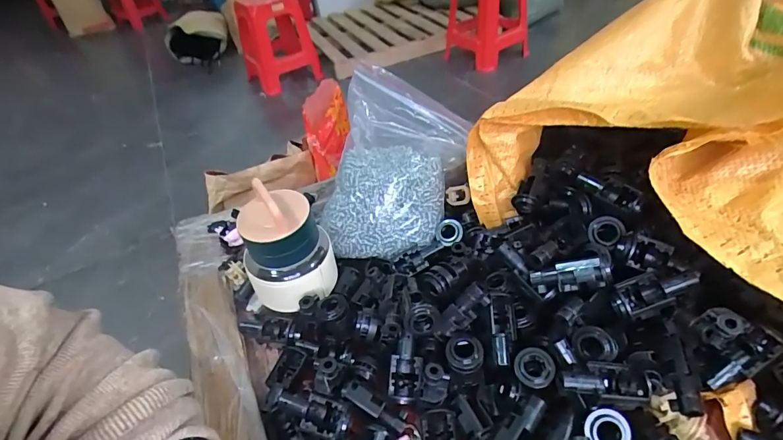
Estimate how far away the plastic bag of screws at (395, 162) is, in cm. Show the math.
Edge pixels: (388, 71), (349, 258)
Physical span ≈ 19.6 cm
Span in the image = √((388 - 349)² + (258 - 71)²) = 191 px
Focal length ≈ 410 px
Depth = focal length × physical span / span in the image = 410 × 19.6 / 191 = 42.1 cm
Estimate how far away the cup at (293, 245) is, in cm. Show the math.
Edge pixels: (252, 179), (296, 311)
Physical span ≈ 12.2 cm
Span in the image = √((296 - 252)² + (311 - 179)²) = 139 px
Depth = focal length × physical span / span in the image = 410 × 12.2 / 139 = 36.0 cm
